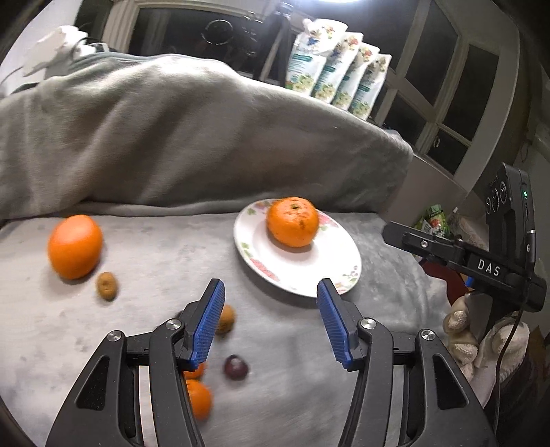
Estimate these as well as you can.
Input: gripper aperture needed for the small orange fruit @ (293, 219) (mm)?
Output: 69 millimetres
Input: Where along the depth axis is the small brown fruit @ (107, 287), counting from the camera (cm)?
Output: 15.5 centimetres
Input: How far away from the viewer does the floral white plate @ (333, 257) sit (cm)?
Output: 30.1 centimetres
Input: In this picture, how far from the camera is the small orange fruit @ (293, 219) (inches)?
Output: 10.4 inches
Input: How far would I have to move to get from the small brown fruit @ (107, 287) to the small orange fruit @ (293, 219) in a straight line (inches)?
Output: 9.0 inches
